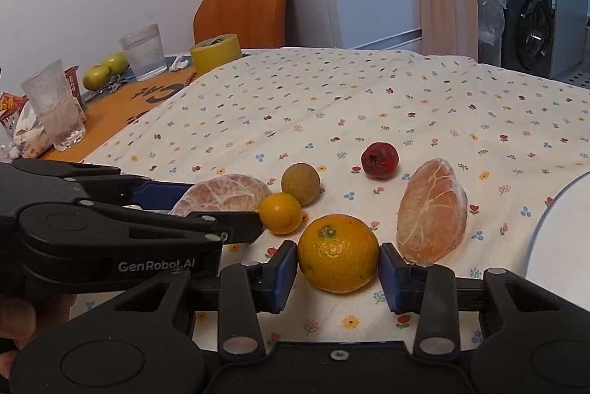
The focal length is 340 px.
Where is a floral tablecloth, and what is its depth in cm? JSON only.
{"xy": [375, 106], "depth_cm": 30.6}
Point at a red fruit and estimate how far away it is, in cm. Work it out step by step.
Pixel: (380, 160)
Edge pixels: (360, 159), (399, 162)
Size in the image = sqrt((399 - 360)^2 + (162 - 159)^2) = 39 px
True size ≈ 2.6 cm
Depth = focal length * true size / size in the image = 340 * 2.6 / 39 = 22.7 cm
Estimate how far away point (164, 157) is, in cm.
29.5
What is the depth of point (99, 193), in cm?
15.8
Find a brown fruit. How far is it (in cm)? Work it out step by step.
Pixel: (301, 184)
Edge pixels: (285, 170), (319, 195)
Size in the image = sqrt((319 - 285)^2 + (195 - 170)^2) = 42 px
True size ≈ 2.7 cm
Depth = focal length * true size / size in the image = 340 * 2.7 / 42 = 21.9 cm
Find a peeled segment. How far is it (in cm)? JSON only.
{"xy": [433, 212], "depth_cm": 17.2}
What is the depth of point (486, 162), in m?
0.222
